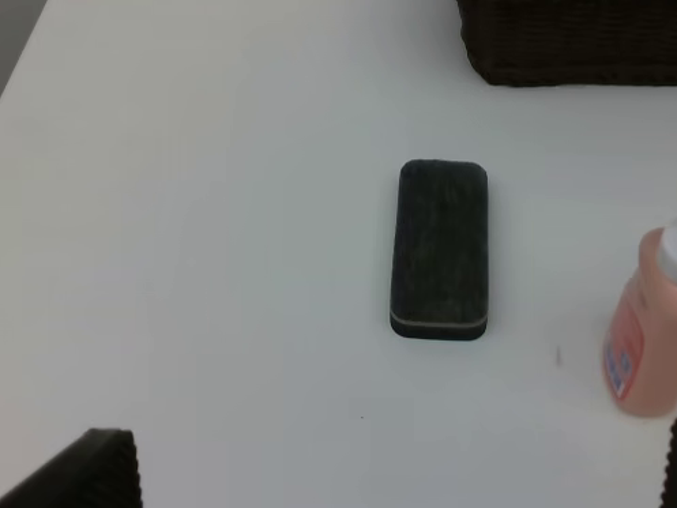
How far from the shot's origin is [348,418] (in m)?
0.34

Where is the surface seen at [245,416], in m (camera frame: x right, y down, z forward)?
(-0.039, 0.068, 0.349)

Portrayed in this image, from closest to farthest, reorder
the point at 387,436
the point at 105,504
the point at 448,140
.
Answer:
the point at 105,504 → the point at 387,436 → the point at 448,140

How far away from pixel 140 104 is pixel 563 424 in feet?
0.92

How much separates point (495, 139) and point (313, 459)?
0.19 metres

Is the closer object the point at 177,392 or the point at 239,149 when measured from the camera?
the point at 177,392

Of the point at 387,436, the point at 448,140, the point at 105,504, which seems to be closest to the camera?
the point at 105,504

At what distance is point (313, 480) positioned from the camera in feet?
1.09

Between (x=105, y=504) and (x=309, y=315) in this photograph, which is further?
(x=309, y=315)

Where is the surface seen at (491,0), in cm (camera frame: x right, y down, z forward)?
(7.5, -12.5, 40.7)

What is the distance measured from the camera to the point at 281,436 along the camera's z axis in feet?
1.12

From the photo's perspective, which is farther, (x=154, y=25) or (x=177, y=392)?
(x=154, y=25)

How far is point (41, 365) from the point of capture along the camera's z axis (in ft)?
1.22

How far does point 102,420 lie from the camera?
1.158 ft

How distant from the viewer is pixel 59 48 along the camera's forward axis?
496mm

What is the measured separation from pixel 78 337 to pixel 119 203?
0.252ft

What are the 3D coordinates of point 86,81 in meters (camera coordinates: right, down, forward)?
(-0.143, -0.098, 0.478)

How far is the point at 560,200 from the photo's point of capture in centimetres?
40.3

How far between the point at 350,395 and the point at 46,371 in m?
0.13

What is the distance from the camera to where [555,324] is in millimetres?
364

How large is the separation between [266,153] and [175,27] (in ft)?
0.39

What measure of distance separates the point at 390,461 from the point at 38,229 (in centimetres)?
21.0

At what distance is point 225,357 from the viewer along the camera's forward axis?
36.6cm
